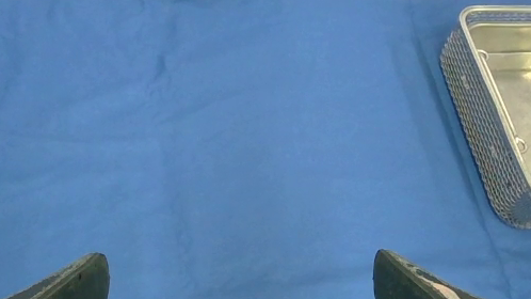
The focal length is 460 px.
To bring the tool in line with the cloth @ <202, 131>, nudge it left.
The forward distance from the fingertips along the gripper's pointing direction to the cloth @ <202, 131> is eleven inches.
